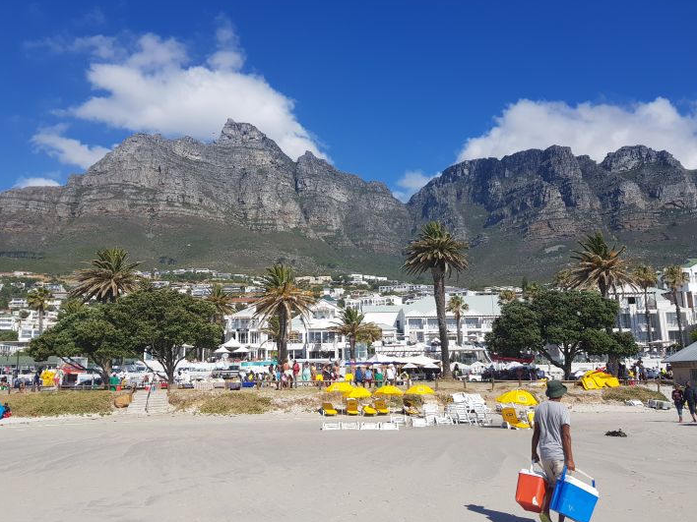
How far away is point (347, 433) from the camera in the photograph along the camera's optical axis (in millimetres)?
21457

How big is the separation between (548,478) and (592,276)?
152 ft

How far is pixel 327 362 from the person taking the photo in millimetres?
64788

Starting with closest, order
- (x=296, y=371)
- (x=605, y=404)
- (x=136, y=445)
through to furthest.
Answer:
1. (x=136, y=445)
2. (x=605, y=404)
3. (x=296, y=371)

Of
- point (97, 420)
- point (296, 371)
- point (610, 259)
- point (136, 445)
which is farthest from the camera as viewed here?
point (610, 259)

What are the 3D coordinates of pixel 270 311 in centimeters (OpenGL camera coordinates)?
(-632, -407, -4899)

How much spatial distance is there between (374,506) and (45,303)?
75.4 m

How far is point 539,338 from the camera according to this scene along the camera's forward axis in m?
51.8

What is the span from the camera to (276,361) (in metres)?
60.3

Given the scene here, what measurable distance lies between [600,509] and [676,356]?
129 ft

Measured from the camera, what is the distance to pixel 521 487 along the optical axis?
7538mm

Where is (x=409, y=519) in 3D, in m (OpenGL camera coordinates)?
(0.82, -3.51, -8.21)

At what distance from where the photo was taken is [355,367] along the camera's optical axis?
173ft

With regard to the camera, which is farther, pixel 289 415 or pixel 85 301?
pixel 85 301

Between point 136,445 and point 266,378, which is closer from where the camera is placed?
point 136,445

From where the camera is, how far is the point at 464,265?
156ft

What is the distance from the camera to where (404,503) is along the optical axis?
9.26 meters

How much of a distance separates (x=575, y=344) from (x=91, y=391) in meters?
38.1

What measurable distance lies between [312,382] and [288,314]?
933cm

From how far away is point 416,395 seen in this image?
31.7 m

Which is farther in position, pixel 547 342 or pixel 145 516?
pixel 547 342

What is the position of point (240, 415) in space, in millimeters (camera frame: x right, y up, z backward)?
(-5237, -7514, -29390)

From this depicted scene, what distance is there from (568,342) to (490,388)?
17.9 metres
